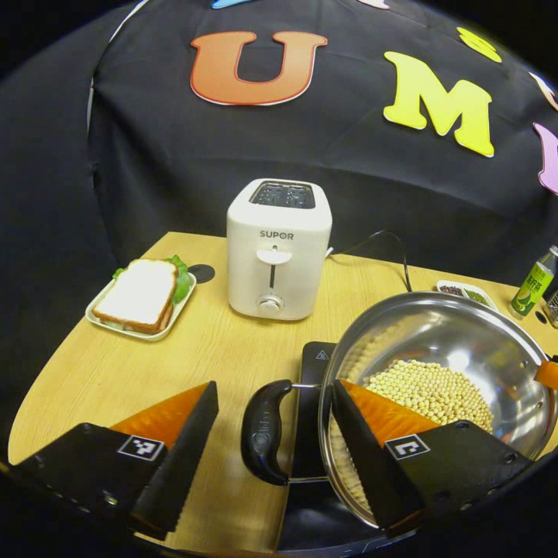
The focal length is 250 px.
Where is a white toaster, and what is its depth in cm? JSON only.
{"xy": [280, 222], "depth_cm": 24.1}
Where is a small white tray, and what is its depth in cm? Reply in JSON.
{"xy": [180, 304], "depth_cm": 32.4}
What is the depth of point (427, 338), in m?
0.222
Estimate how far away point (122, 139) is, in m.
0.399
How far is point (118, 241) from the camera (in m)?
0.545
